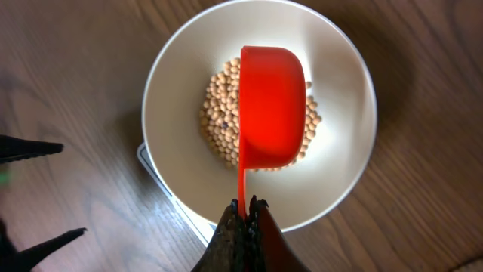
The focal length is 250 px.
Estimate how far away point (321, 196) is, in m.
0.180
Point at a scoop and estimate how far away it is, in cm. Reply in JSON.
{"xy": [272, 81], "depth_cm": 9.3}
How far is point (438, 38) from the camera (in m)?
0.232
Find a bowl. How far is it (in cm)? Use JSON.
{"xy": [303, 190], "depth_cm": 20.0}
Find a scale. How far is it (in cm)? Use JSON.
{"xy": [204, 229], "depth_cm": 28.2}
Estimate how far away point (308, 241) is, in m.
0.272
